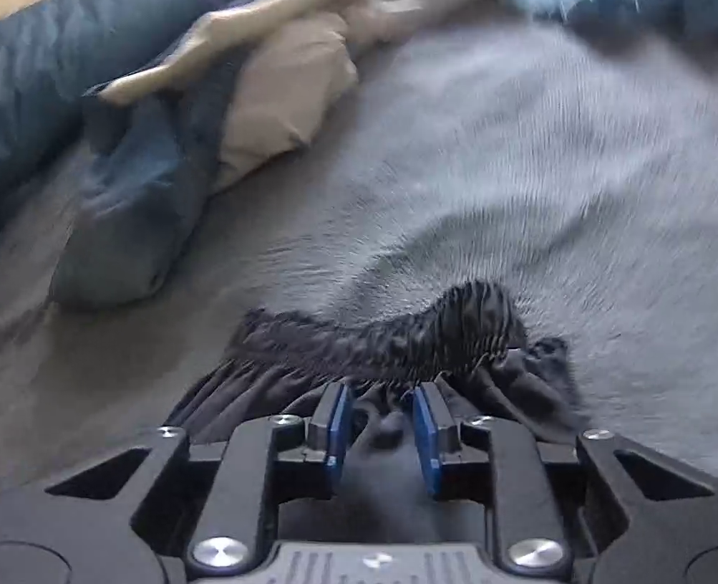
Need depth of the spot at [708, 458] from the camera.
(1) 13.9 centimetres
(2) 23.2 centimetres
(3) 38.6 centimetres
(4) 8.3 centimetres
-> (1) 13.9 centimetres
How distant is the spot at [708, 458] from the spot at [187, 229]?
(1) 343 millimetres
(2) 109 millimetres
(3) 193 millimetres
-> (1) 343 millimetres
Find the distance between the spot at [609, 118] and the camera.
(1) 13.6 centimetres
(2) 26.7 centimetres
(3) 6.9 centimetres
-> (2) 26.7 centimetres
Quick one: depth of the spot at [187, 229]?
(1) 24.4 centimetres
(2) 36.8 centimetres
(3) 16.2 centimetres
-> (2) 36.8 centimetres
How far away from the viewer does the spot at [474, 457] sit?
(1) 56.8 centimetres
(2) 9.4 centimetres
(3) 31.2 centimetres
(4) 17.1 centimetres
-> (2) 9.4 centimetres
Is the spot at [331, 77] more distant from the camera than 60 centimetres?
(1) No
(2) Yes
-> (1) No
